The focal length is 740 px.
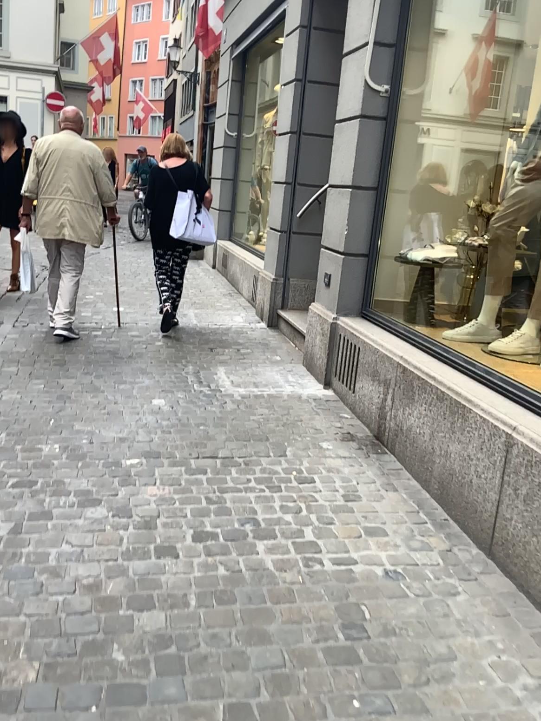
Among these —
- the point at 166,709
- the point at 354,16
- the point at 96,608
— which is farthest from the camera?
the point at 354,16

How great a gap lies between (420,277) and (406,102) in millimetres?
1089

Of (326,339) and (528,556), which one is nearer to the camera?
(528,556)

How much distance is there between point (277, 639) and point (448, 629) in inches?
21.4

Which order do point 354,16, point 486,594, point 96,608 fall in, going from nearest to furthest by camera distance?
point 96,608, point 486,594, point 354,16

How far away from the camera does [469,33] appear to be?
4483 mm

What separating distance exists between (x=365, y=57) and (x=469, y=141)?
2.84 feet

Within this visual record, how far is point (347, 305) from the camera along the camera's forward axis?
4.77 metres

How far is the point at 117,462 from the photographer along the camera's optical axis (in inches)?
133

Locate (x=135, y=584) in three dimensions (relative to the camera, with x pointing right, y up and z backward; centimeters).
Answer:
(-44, -73, -241)

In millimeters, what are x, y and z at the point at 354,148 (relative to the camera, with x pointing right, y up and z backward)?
(511, 1288, -4497)

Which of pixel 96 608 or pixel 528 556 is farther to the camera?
pixel 528 556

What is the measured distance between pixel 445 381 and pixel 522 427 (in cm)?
67

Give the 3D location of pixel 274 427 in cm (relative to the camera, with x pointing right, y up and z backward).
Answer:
(2, -36, -401)

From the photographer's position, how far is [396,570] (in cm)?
262

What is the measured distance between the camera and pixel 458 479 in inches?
120

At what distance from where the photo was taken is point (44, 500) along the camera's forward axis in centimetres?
294

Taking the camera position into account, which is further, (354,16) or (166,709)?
(354,16)

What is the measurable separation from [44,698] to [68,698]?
61 mm

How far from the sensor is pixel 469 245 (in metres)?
4.75

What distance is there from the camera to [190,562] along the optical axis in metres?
2.57

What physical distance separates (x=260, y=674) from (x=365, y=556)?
2.55ft

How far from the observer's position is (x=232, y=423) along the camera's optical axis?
4.01m
